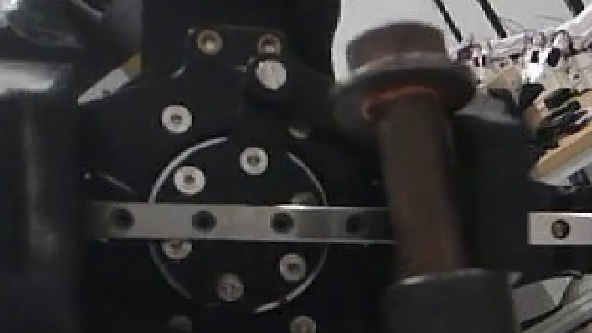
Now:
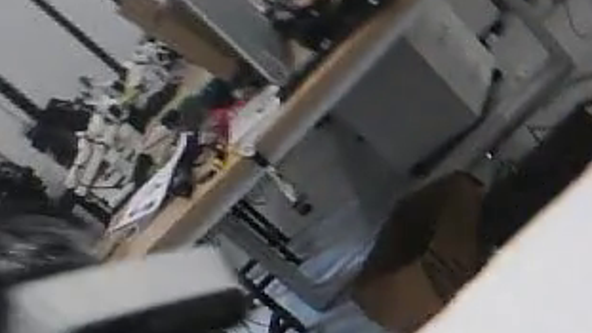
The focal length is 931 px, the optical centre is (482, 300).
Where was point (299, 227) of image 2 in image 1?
out of view
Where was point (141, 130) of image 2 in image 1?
hidden
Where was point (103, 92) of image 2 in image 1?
hidden
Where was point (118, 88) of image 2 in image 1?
hidden
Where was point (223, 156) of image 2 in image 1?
hidden
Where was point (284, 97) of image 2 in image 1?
hidden
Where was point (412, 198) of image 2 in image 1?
out of view
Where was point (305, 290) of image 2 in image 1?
out of view
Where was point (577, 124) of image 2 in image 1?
out of view
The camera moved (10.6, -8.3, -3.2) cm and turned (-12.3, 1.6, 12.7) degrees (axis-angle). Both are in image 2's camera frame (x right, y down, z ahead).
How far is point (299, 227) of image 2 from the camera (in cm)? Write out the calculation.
Same point in image 1: out of view, so can't triangulate
Depth by eye ≈ 385.2 cm
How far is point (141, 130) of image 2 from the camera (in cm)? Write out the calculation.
Same point in image 1: hidden, so can't triangulate
Depth by eye ≈ 280.5 cm
